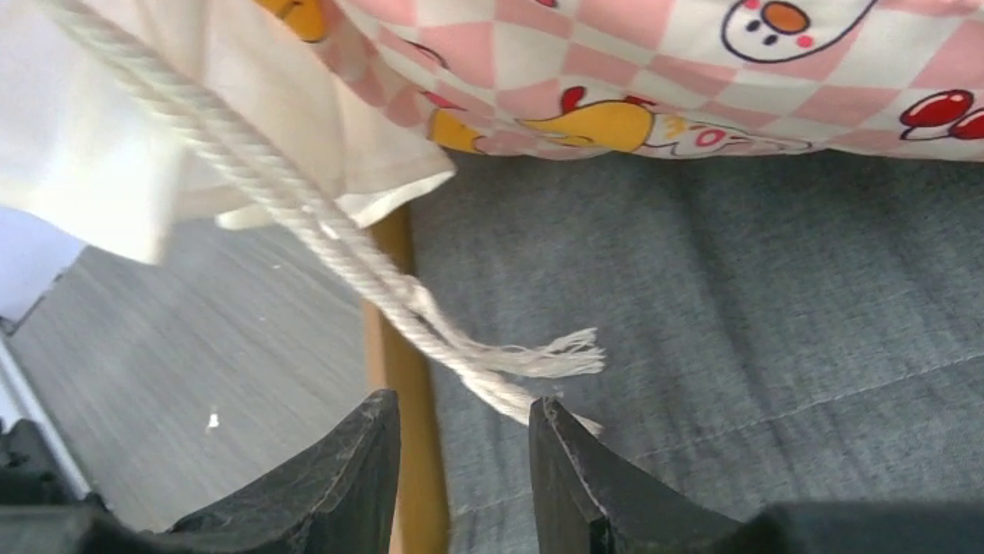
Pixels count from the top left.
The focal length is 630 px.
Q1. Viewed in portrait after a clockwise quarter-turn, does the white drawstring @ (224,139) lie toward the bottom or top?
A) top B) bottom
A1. A)

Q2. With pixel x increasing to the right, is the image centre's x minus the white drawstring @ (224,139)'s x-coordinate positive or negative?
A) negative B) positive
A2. B)

